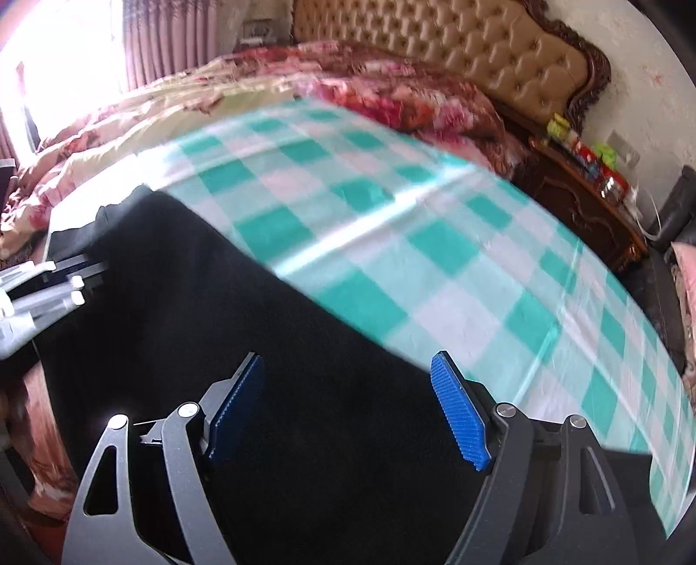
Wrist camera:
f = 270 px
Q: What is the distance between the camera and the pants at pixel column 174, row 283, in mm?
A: 164 millimeters
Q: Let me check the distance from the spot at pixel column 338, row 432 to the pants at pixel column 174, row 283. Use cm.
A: 14.9 centimeters
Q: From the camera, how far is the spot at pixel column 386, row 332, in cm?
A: 18.5 centimeters
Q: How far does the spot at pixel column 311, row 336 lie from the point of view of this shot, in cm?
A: 15.5 centimeters
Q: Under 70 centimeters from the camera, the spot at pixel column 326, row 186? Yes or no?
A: Yes
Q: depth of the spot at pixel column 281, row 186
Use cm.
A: 27.8 centimeters
